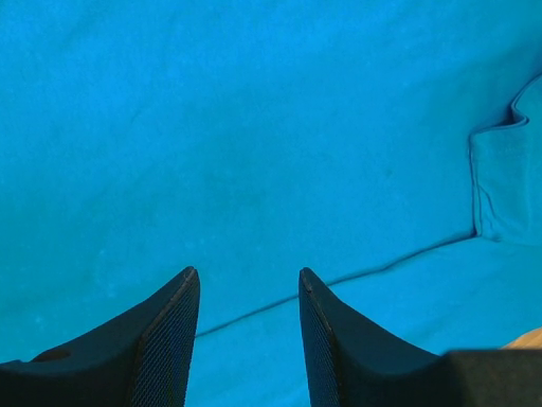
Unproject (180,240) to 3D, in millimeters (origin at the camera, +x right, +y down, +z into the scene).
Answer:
(-52, 21, 235)

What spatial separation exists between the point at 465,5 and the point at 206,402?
0.30 meters

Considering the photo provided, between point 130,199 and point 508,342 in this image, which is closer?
point 130,199

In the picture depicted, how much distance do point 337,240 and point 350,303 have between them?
4.5 cm

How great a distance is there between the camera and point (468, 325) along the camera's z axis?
12.22 inches

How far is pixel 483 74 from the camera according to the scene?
0.942 ft

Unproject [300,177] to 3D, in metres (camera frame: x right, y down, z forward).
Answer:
(0.018, -0.016, 0.254)

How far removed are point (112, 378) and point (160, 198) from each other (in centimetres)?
17.4

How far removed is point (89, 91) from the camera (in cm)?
21.2

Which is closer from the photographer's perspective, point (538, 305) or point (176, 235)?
point (176, 235)

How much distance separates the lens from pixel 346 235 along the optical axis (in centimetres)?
26.9

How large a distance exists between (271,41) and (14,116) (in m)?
0.14

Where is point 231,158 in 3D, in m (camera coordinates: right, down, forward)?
(-0.023, -0.026, 0.239)

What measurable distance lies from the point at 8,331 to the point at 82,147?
104 millimetres

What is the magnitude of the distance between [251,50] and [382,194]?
12.2 cm

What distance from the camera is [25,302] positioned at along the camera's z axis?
0.21m

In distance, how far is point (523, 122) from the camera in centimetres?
29.4

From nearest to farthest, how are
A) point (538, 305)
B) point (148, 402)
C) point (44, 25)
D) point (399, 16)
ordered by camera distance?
1. point (148, 402)
2. point (44, 25)
3. point (399, 16)
4. point (538, 305)

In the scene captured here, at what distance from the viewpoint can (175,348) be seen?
0.10 metres

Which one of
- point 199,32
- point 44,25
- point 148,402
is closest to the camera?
point 148,402

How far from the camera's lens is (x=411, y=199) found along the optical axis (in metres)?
0.28

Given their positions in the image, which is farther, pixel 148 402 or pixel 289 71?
pixel 289 71

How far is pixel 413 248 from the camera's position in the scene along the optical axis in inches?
11.29
